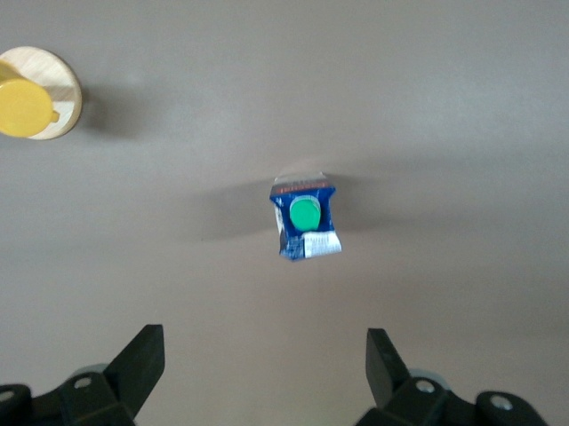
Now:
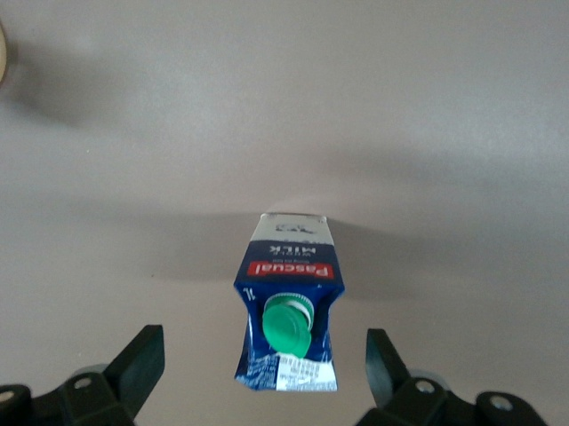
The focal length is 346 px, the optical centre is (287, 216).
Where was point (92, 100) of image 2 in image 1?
[143, 117]
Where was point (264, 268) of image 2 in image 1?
[285, 189]
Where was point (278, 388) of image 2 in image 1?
[306, 256]
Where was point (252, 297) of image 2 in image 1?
[282, 205]
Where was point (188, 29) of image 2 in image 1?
[204, 56]
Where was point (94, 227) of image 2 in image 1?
[155, 210]
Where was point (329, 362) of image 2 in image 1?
[334, 231]
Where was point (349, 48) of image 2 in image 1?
[317, 49]
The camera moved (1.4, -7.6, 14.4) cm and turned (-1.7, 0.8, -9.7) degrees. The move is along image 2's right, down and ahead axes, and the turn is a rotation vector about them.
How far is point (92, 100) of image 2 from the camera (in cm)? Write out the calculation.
Match in image 1: (143, 117)
Lens distortion: small
With the camera's turn undone = (143, 117) rotated by (1.7, -0.8, 9.7) degrees = (156, 82)
Shift in x = 156 - 92 = 64 px
Pixels from centre = 156 - 287 = -131 px
Depth = (focal length * move right - pixels from centre * move ahead) / shift = (346 * 1.4 - (-131) * 14.4) / 64 = (484.4 - (-1886.4)) / 64 = 2370.8 / 64 = 37.0 cm
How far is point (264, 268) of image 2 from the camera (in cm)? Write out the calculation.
Match in image 1: (285, 189)
Lens distortion: small
With the camera's turn undone = (285, 189) rotated by (1.7, -0.8, 9.7) degrees = (286, 178)
Shift in y = 178 - 268 = -90 px
Pixels from centre = 178 - 216 = -38 px
Depth = (focal length * move down - pixels from centre * move ahead) / shift = (346 * (-7.6) - (-38) * 14.4) / (-90) = (-2629.6 - (-547.2)) / (-90) = -2082.4 / (-90) = 23.1 cm
